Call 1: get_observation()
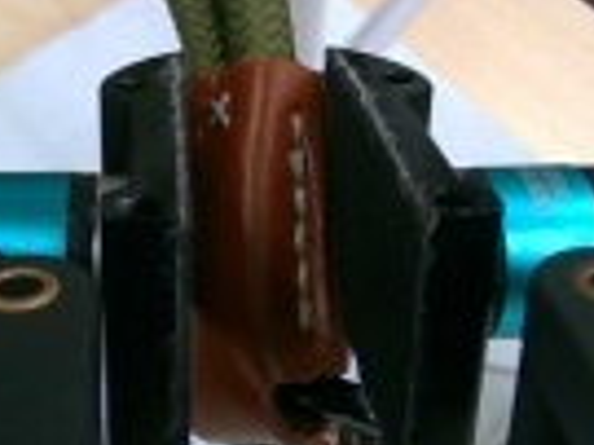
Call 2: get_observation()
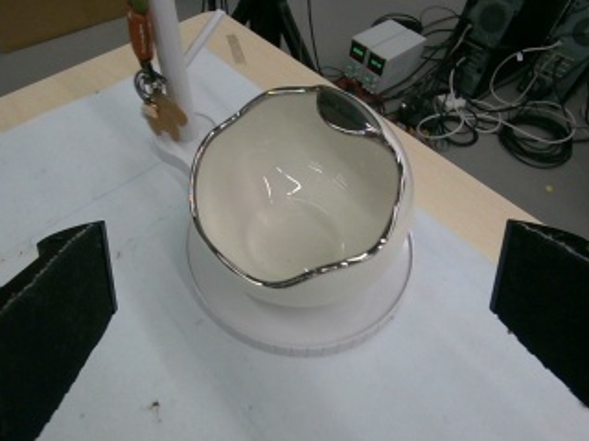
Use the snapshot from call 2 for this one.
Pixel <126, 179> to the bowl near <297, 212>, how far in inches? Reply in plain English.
The real-world distance between pixel <126, 179> and the bowl near <297, 212> is approximately 6.1 inches.
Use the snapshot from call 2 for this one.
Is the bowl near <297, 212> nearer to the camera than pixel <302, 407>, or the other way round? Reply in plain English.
From the camera's viewpoint, the closer of pixel <302, 407> and the bowl near <297, 212> is pixel <302, 407>.
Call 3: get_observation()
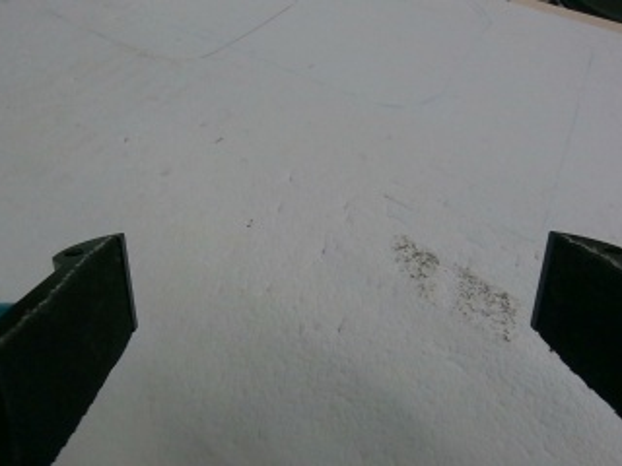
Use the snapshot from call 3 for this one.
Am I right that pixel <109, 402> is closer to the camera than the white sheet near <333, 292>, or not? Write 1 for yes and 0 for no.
1
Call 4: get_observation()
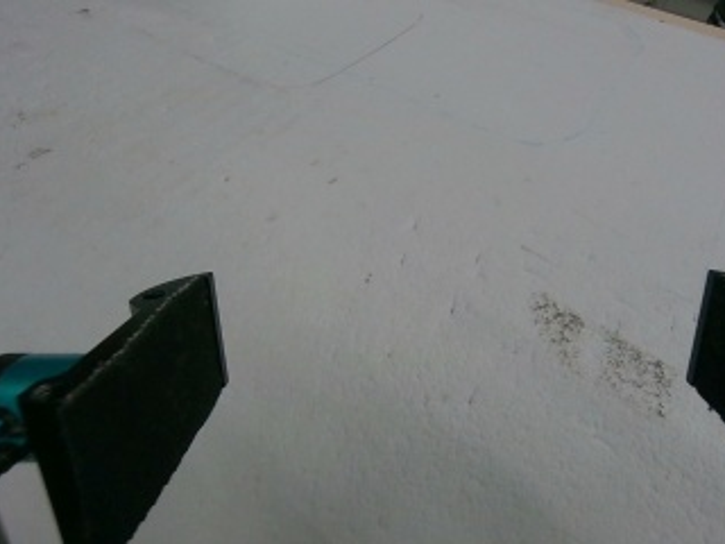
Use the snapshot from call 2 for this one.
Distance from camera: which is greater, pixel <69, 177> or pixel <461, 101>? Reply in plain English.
Given pixel <69, 177> and pixel <461, 101>, the farther one from the lens is pixel <461, 101>.
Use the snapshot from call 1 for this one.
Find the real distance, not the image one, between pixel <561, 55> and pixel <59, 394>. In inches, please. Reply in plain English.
The direct distance between pixel <561, 55> and pixel <59, 394> works out to 13.8 inches.
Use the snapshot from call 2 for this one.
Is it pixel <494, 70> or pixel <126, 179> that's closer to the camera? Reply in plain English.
Checking pixel <494, 70> against pixel <126, 179>, the one with less depth is pixel <126, 179>.
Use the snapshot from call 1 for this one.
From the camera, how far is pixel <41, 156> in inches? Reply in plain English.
Pixel <41, 156> lies at roughly 12.7 inches from the camera.
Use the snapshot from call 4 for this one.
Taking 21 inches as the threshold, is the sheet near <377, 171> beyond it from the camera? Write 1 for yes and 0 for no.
0
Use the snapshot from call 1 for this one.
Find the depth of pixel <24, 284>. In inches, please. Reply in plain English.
The camera depth at pixel <24, 284> is 2.7 inches.
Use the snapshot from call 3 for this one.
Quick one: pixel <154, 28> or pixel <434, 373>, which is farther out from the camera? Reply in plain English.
Between pixel <434, 373> and pixel <154, 28>, the greater distance from the camera belongs to pixel <154, 28>.
